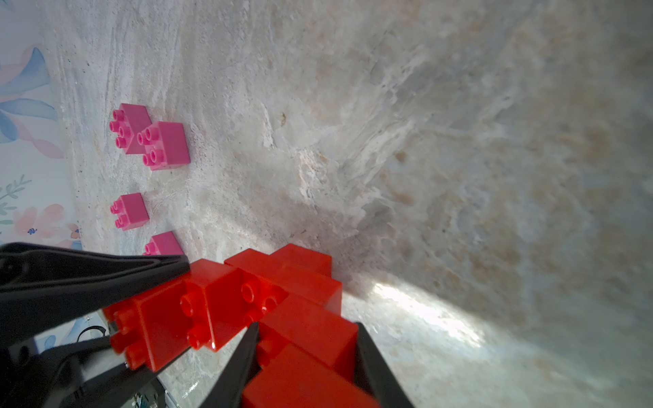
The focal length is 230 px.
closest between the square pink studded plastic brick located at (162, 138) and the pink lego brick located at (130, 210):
square pink studded plastic brick
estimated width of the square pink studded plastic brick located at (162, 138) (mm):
34
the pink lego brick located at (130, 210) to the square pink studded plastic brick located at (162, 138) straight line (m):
0.126
